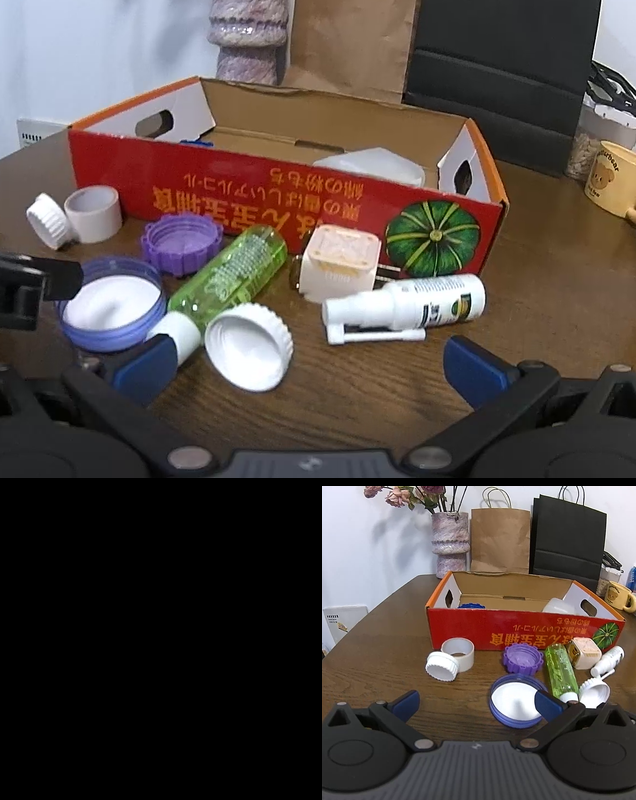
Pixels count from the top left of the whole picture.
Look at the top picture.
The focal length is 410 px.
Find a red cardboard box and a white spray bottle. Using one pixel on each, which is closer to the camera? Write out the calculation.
Red cardboard box: pixel (289, 201), depth ≈ 26.5 cm
White spray bottle: pixel (407, 304), depth ≈ 22.1 cm
Depths: 22.1 < 26.5
Closer: white spray bottle
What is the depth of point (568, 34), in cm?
42.8
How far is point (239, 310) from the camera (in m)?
0.184
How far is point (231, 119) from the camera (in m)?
0.493
